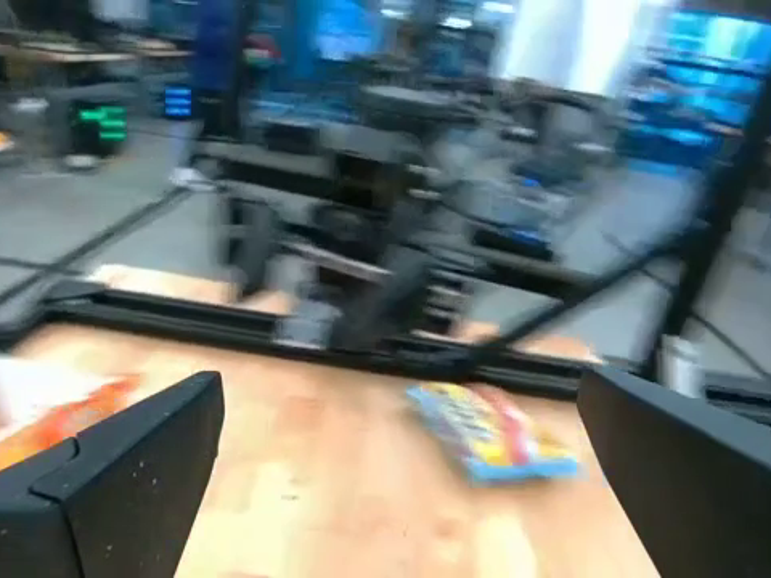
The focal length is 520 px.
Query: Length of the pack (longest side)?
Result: about 0.147 meters
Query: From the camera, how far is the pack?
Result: about 0.482 meters
